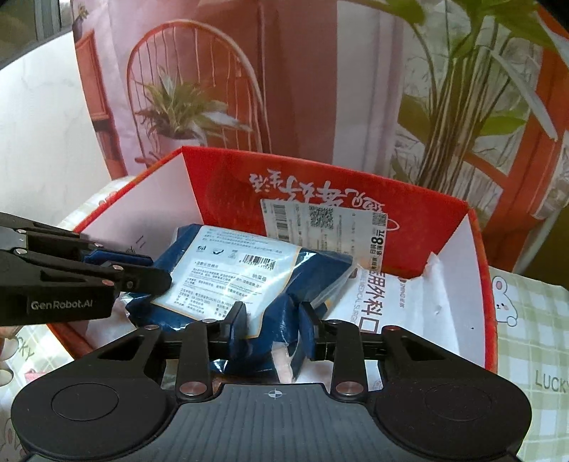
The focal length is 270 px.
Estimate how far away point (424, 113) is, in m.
0.293
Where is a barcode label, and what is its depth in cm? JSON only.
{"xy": [320, 217], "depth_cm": 25.9}
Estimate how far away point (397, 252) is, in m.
0.244
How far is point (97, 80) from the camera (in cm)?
54.5
